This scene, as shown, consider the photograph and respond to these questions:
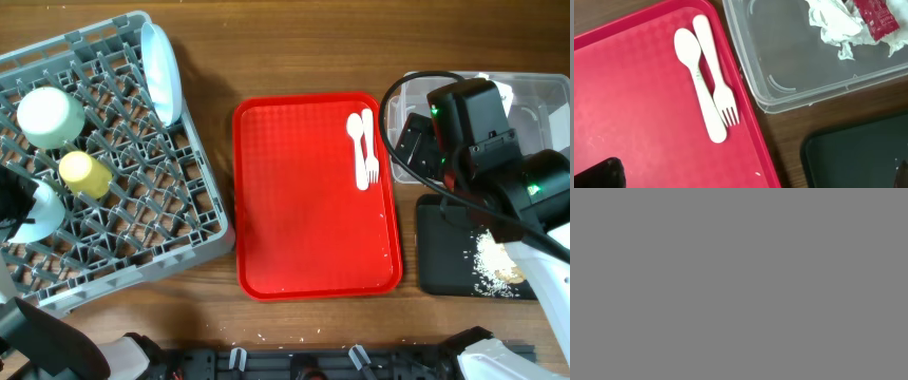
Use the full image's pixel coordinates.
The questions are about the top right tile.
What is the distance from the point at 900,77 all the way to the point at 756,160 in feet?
0.695

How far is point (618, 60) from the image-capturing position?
40.8cm

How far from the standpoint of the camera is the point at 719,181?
366 millimetres

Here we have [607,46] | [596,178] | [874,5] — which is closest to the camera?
[596,178]

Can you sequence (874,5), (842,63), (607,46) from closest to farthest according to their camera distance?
(874,5), (842,63), (607,46)

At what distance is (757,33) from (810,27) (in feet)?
0.232

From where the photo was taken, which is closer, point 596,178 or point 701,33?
point 596,178

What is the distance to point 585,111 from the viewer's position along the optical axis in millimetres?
407

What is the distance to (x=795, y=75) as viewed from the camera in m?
0.365

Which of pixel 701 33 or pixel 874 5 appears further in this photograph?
pixel 701 33

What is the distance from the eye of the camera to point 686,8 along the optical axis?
0.398m

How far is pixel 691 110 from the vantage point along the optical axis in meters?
0.382

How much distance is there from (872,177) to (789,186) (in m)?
0.100

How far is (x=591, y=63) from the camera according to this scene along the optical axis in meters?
0.413

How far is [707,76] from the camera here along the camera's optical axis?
0.380m

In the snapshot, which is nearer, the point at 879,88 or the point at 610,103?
the point at 879,88

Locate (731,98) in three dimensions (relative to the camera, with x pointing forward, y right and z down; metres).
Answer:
(0.364, -0.011, 0.004)

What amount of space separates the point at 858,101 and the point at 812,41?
9.7 cm

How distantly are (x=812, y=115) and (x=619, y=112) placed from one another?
259mm

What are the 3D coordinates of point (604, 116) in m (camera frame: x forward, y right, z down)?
(0.401, -0.186, 0.029)

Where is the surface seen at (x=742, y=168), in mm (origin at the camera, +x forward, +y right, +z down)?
(363, 2, 92)

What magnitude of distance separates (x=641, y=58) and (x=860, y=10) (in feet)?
0.979

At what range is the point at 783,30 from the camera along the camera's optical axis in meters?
0.374
